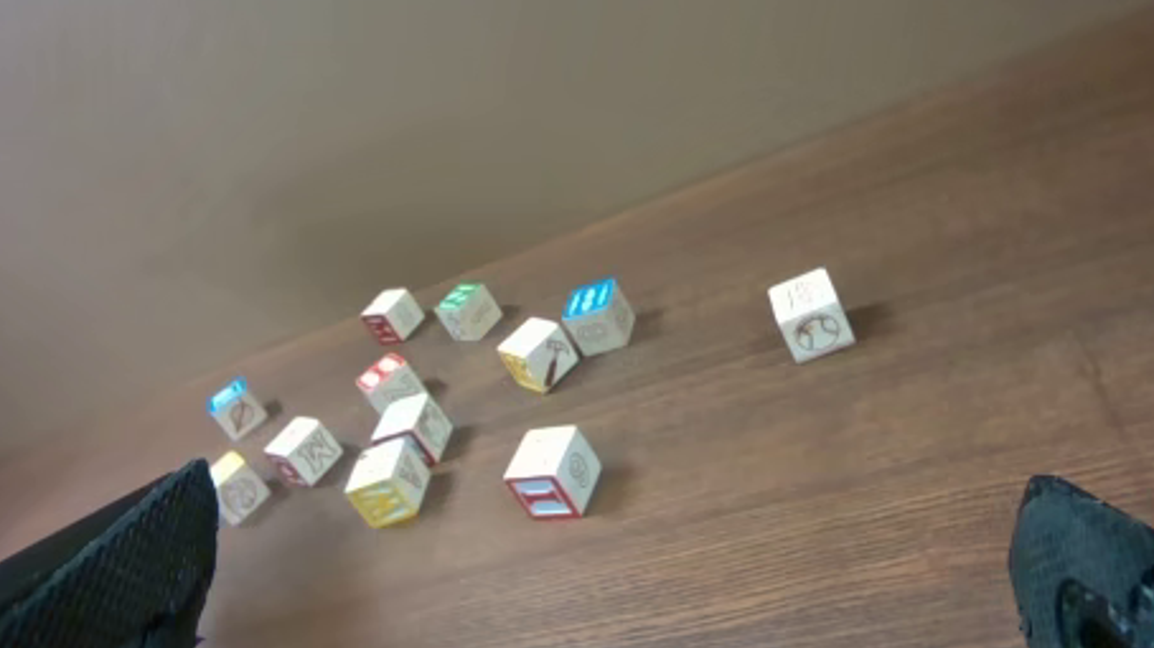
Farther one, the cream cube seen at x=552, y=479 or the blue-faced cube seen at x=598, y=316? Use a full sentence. Given the cream cube seen at x=552, y=479 and the blue-faced cube seen at x=598, y=316, the farther one from the lens is the blue-faced cube.
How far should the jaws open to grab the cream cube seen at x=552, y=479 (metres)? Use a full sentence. Measured across, the cream cube seen at x=552, y=479 comes to 0.040 m.
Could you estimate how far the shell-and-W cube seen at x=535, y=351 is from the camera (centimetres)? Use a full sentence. The distance between the lens and the shell-and-W cube seen at x=535, y=351 is 47.1 cm.
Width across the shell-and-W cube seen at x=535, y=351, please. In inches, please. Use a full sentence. The span of the shell-and-W cube seen at x=535, y=351 from edge to edge is 1.5 in.
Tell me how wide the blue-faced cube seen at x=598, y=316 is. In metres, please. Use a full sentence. The breadth of the blue-faced cube seen at x=598, y=316 is about 0.035 m.
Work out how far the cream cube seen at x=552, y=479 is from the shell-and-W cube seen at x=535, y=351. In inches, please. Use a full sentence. Going straight from the cream cube seen at x=552, y=479 to the shell-and-W cube seen at x=535, y=351 covers 4.5 in.
